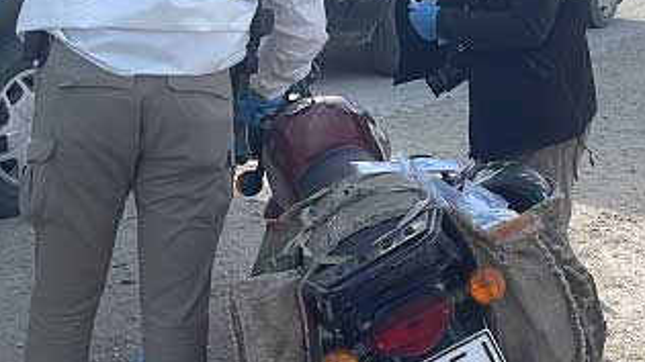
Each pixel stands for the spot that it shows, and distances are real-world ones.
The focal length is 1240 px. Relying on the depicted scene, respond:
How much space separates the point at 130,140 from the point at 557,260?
1.02m

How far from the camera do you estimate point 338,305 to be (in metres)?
2.75

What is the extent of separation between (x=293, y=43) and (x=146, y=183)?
0.57 meters

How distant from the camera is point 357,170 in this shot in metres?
3.15

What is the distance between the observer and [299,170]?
11.4 ft

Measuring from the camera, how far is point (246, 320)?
275 centimetres

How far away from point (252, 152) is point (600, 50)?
6.97m

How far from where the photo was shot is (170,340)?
307cm

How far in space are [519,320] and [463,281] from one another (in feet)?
0.50

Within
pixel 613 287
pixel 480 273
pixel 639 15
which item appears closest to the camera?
pixel 480 273

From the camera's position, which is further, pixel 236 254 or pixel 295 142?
pixel 236 254

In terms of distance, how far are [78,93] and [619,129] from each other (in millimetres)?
5031

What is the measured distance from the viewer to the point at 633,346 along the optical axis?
432 cm

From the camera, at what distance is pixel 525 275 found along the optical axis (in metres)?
2.77

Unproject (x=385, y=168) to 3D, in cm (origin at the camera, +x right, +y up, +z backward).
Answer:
(16, 3, -310)

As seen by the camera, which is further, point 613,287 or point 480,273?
point 613,287

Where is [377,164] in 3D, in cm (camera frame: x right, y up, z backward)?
(14, 4, -317)

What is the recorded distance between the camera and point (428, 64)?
389cm

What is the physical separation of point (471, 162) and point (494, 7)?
1.77 feet

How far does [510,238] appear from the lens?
2.75 metres

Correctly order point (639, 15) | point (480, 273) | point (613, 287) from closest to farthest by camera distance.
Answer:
point (480, 273), point (613, 287), point (639, 15)

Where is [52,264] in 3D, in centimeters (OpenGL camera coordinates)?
(-65, -20, -306)
